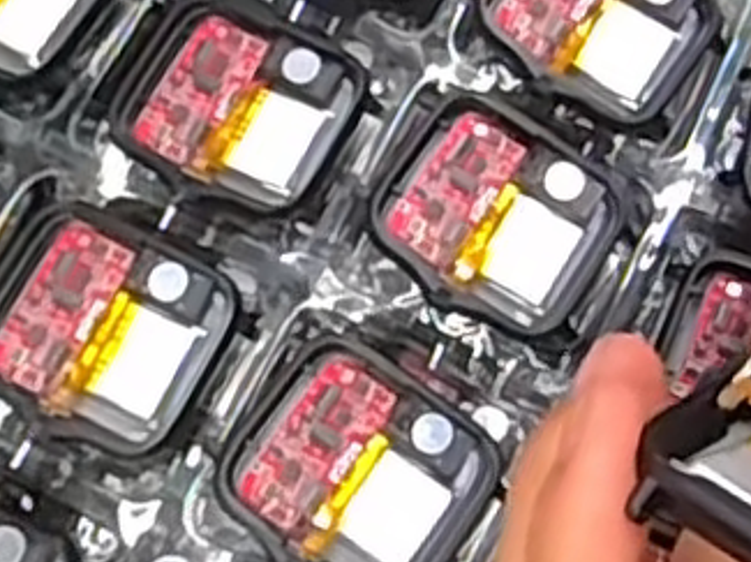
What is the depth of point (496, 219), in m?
0.25
